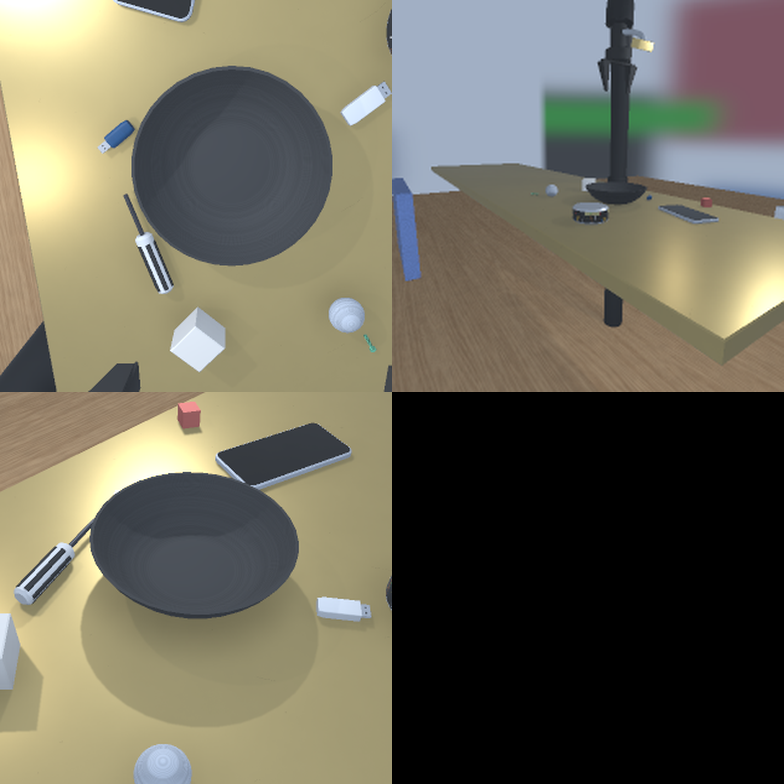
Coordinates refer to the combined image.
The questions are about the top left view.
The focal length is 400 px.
How much more forward travel do the fingers need to be level with the screwdriver, in inches? Reply in plain English. About 11.8 inches, forward only.
How far ahead, along the approach direction, is the ball from the gripper fingers, in inches? Reply in plain English. 11.3 inches in the pointing direction.
What is the lateral distance, with direction, from the gripper tips to the ball, in inches? Reply in plain English. Around 4.7 inches to the right.
How far left/right must the TCP travel to sit in line with the screwdriver, in inches? Reply in plain English. My estimate is 3.7 inches to the left.
What's the sideways correction so the jaws line up with the cube, in inches? Reply in plain English. Should be 1.7 inches to the left.
